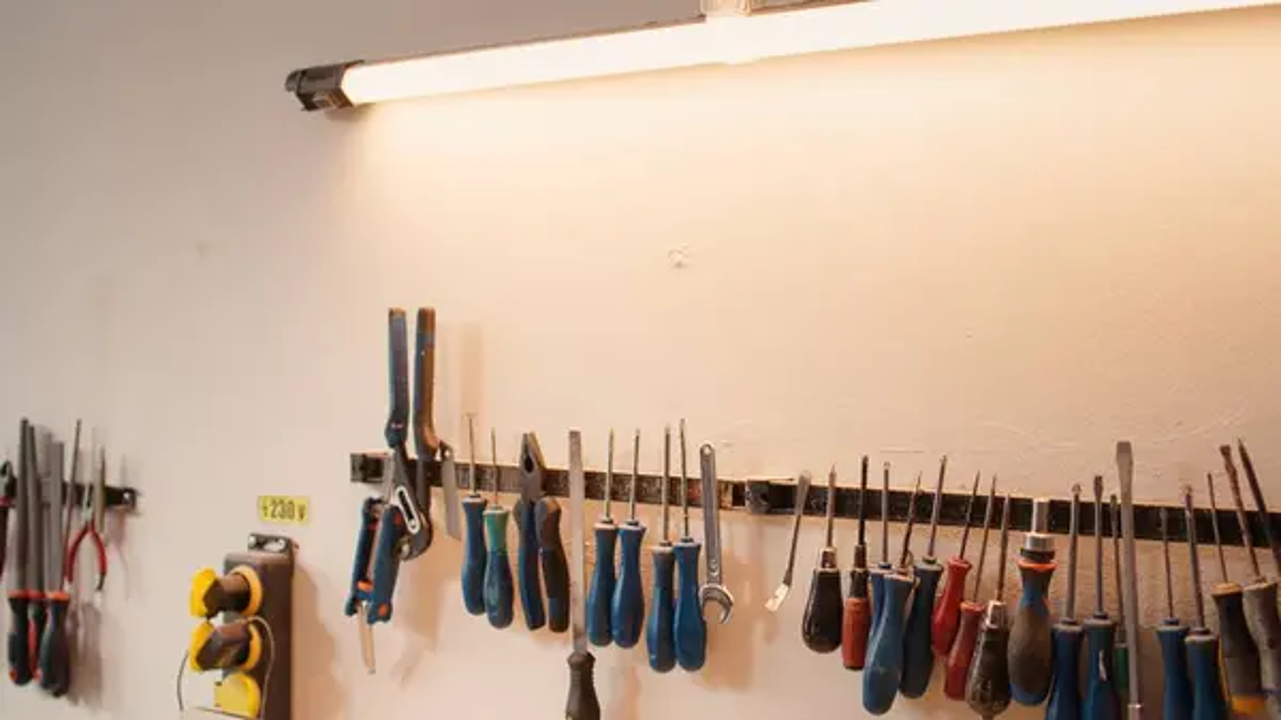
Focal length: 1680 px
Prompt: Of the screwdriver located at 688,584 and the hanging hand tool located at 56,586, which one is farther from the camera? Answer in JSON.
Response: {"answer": "hanging hand tool"}

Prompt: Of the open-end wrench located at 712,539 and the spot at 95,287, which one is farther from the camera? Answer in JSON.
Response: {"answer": "spot at 95,287"}

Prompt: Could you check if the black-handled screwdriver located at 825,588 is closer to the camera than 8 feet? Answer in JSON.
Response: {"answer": true}

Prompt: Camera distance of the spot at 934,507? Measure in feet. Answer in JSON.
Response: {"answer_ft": 4.6}

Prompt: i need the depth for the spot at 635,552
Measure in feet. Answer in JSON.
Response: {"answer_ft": 4.9}

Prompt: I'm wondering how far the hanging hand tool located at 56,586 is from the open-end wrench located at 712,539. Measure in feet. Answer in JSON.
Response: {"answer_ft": 2.7}

